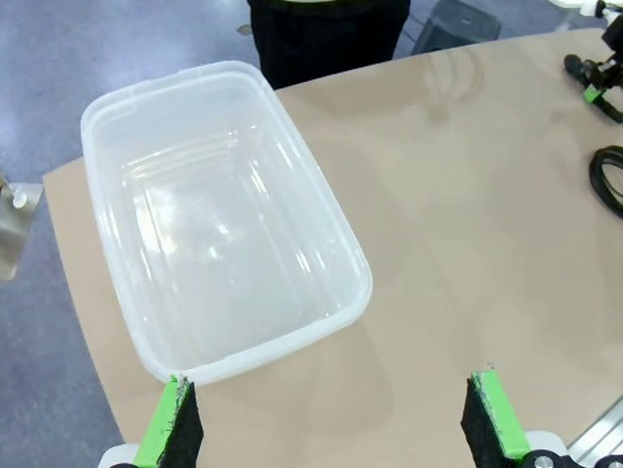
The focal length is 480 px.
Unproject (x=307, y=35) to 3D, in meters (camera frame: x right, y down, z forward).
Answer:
(-0.010, -0.373, 0.849)

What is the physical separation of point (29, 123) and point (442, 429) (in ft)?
6.313

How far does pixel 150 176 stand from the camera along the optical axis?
1.834ft

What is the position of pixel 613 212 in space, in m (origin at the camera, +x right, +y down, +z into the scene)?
(0.462, -0.040, 0.637)

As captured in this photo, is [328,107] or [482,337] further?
[328,107]

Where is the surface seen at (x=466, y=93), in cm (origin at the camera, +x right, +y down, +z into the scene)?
(24.4, -22.8, 71.9)

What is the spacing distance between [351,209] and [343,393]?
223 millimetres

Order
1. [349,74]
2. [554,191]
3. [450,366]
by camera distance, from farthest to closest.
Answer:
[349,74], [554,191], [450,366]

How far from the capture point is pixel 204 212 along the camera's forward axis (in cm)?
54.5

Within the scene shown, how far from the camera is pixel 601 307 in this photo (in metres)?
0.553

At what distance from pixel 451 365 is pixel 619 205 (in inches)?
15.42

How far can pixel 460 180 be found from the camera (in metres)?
0.625

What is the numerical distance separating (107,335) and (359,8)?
0.692 m

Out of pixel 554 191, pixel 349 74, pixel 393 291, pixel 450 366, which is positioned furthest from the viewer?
pixel 349 74

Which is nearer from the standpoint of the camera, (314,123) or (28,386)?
(314,123)

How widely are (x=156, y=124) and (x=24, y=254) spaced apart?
1.203m

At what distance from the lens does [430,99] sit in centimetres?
69.9

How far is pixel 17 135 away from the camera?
1.678 m

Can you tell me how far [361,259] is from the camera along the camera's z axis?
1.368 ft

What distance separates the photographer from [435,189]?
2.007 feet

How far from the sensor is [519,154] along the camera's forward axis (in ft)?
2.191

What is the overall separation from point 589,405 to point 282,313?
0.385 meters

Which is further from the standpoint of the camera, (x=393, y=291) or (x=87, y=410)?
(x=87, y=410)
